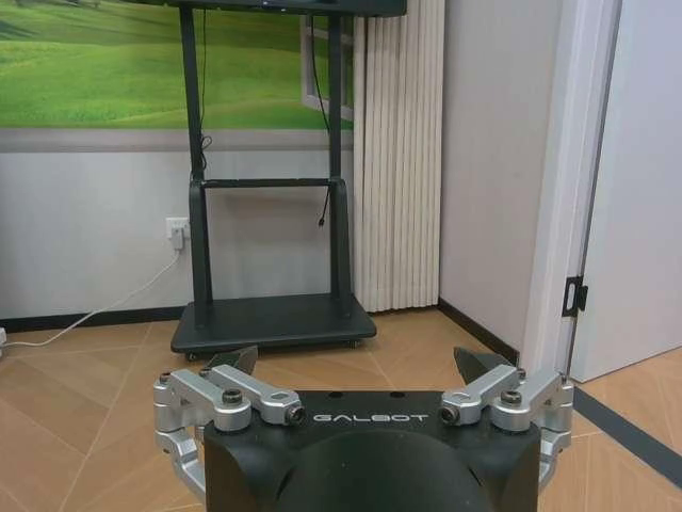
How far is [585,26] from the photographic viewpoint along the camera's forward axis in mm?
1030

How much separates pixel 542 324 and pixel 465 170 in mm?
651

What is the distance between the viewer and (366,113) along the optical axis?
62.53 inches

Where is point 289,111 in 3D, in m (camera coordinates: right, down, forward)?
(-0.180, -0.586, 1.645)

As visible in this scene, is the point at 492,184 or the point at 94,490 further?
the point at 492,184

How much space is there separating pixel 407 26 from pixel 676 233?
115.5cm

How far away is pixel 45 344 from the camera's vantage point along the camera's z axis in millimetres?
1514

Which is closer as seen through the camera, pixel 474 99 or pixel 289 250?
pixel 474 99

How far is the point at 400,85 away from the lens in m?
1.583

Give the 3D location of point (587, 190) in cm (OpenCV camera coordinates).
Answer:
(70.1, -19.0, 113.8)

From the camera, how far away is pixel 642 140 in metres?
1.144

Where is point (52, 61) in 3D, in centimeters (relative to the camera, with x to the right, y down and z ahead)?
(-98.0, -68.8, 142.9)

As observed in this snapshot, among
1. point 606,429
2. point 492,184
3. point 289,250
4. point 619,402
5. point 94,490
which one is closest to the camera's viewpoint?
point 94,490

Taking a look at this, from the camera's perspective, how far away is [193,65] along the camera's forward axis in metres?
1.425

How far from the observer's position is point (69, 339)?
5.107 feet

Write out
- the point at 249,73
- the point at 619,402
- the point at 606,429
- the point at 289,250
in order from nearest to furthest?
1. the point at 606,429
2. the point at 619,402
3. the point at 249,73
4. the point at 289,250

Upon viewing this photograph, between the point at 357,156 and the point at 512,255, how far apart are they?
0.690m

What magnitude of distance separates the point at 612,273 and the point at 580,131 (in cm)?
43.3

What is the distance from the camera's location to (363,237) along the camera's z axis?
1.699 m

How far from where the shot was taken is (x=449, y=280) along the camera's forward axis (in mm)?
1759

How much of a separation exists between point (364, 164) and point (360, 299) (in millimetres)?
554

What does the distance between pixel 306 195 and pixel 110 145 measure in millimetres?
764

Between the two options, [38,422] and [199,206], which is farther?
[199,206]
